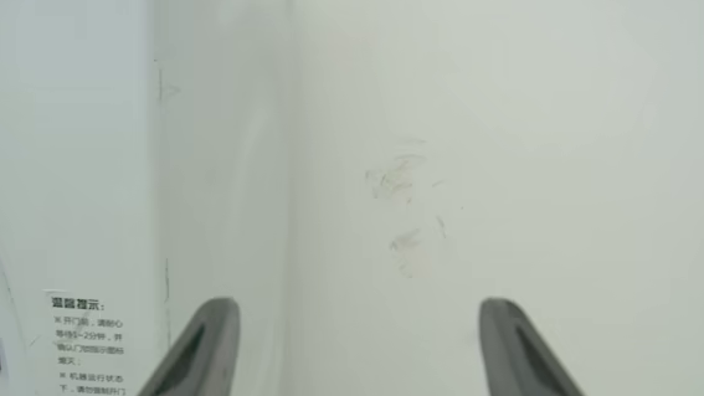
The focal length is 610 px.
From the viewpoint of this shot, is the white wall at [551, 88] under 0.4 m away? no
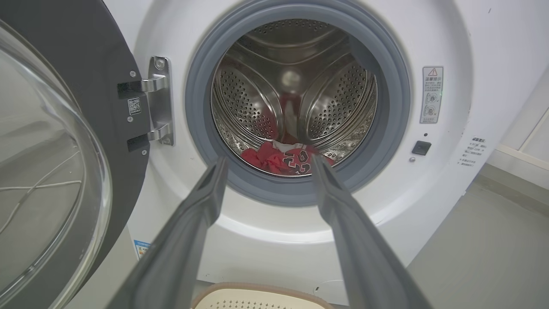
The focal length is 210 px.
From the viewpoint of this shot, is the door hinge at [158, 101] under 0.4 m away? yes
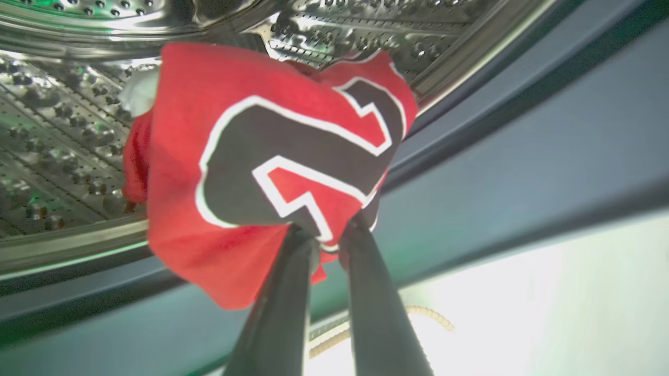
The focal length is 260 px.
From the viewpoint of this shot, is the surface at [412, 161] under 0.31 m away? yes
